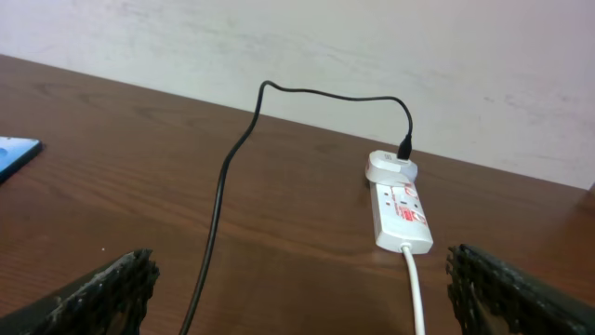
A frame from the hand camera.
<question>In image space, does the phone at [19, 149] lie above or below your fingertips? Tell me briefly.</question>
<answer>In the shot, the phone at [19, 149] is above the fingertips.</answer>
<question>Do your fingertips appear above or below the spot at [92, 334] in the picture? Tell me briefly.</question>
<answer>The fingertips appear above the spot at [92, 334] in the picture.</answer>
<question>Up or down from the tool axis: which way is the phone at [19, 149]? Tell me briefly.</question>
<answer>Shift down.</answer>
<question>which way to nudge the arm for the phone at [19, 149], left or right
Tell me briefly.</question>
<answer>Should be left.</answer>
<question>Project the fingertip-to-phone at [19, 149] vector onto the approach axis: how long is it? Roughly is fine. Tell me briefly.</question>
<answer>Around 0.27 metres forward.</answer>
